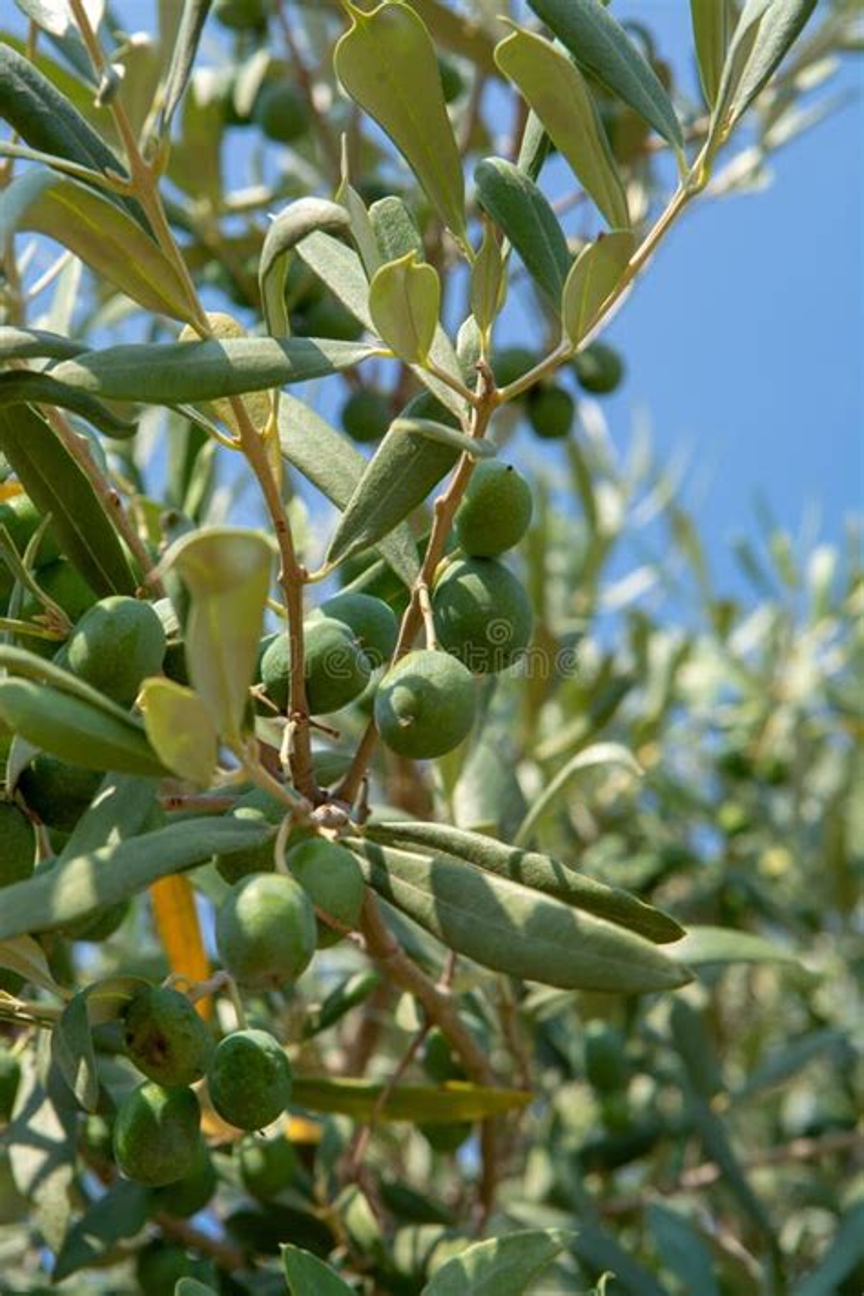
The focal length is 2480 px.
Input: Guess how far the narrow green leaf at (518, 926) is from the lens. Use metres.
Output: Close to 0.382 metres.
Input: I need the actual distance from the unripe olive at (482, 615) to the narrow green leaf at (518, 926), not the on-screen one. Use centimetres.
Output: Somewhere around 6.1 centimetres.
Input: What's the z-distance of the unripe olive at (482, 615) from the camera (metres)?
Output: Close to 0.419 metres.
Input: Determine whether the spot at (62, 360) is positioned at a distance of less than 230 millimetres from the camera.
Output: nope
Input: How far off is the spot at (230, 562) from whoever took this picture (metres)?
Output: The spot at (230, 562) sits about 0.348 metres away.
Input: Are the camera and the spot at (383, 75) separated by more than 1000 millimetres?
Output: nope
